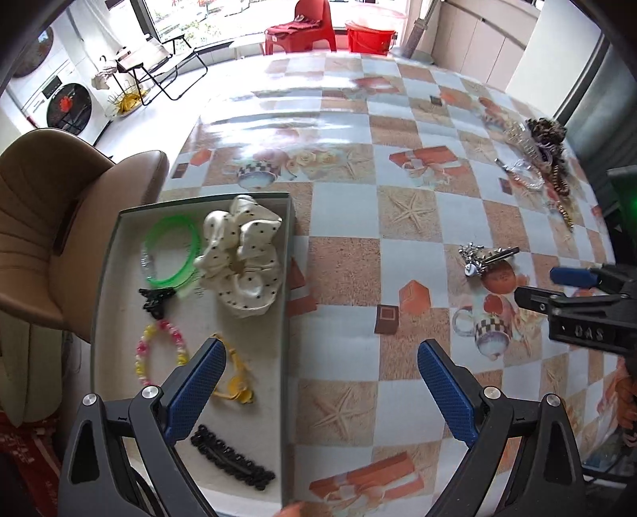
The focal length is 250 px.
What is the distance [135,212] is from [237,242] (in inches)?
5.87

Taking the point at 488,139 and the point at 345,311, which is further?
the point at 488,139

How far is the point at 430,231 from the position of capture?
22.7 cm

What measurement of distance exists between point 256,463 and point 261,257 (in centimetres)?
18.2

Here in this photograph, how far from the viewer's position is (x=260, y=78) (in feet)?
1.043

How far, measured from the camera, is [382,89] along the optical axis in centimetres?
29.8

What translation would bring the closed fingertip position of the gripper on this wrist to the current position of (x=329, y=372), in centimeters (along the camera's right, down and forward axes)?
(0.7, 4.8, 6.1)

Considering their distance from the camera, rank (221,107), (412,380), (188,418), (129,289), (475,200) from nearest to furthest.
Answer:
1. (188,418)
2. (412,380)
3. (129,289)
4. (475,200)
5. (221,107)

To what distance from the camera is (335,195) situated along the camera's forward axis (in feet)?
0.793

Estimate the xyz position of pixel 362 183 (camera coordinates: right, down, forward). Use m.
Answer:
(0.043, -0.093, 0.245)

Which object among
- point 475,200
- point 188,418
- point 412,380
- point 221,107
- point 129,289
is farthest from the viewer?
point 221,107

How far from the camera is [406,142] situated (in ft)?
0.868

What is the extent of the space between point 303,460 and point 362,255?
0.193 meters

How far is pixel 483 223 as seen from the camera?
229 millimetres

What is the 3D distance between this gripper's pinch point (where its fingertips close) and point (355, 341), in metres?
0.078

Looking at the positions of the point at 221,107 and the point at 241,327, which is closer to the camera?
the point at 241,327

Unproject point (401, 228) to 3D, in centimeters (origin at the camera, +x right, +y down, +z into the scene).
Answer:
(7.8, -4.2, 22.9)

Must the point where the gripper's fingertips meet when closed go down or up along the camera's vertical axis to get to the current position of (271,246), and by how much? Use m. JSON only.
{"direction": "up", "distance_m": 0.055}

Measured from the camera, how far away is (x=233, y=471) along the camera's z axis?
15.2 centimetres

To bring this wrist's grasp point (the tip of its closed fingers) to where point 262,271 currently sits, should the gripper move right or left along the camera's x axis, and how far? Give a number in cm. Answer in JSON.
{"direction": "left", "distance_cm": 4.6}

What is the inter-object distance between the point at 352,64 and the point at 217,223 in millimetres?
388

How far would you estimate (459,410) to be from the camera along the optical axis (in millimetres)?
66

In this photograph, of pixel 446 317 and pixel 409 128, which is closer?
pixel 446 317

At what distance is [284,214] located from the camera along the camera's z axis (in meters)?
0.209

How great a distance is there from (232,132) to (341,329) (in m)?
0.285

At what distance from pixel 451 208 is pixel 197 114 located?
1527 millimetres

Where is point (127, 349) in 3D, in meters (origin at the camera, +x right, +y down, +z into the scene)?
(-0.206, 0.082, 0.191)
